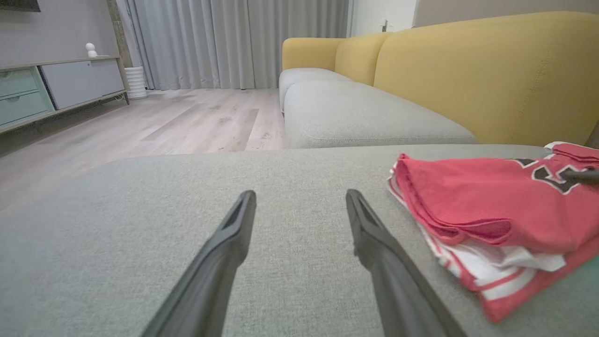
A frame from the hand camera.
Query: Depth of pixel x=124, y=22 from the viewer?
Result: 284.3 cm
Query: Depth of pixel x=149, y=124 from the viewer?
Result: 181.3 cm
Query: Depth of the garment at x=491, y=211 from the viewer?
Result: 20.8 cm
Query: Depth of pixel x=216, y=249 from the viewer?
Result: 7.0 cm
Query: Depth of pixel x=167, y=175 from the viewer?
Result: 34.4 cm
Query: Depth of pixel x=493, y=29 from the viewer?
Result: 67.2 cm
